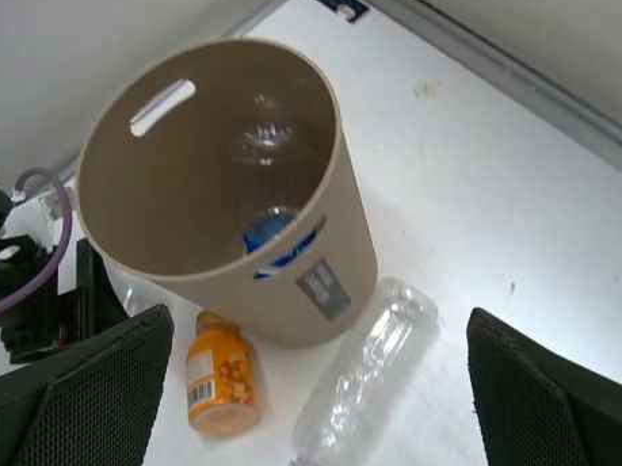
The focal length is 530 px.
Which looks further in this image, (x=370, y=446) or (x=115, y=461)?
(x=370, y=446)

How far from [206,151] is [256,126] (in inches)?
2.01

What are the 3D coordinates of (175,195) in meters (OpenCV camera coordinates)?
(-0.118, -0.032, 0.474)

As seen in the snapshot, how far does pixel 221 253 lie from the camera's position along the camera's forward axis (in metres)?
0.549

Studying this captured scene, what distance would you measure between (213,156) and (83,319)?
0.183 metres

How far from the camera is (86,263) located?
1.616 feet

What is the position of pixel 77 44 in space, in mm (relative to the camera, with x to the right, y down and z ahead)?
(-296, -240, 701)

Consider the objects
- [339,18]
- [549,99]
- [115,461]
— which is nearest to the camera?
[115,461]

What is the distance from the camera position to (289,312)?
1.393 ft

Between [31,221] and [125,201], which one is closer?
[125,201]

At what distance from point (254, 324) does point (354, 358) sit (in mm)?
128

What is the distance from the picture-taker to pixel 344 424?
49.5 cm

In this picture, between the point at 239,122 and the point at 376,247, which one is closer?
the point at 239,122

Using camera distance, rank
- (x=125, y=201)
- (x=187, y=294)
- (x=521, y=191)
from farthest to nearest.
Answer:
(x=521, y=191) > (x=125, y=201) > (x=187, y=294)

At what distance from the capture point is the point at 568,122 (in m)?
0.574

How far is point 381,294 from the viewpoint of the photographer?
0.541 meters

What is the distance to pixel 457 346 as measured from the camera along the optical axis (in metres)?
0.499

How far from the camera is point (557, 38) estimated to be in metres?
0.556

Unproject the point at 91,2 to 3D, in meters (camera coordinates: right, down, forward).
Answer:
(-0.269, -0.283, 0.678)

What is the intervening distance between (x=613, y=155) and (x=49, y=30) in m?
0.666

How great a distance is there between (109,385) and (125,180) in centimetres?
33.8

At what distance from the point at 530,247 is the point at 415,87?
245mm

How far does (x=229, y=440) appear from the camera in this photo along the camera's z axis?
1.706ft
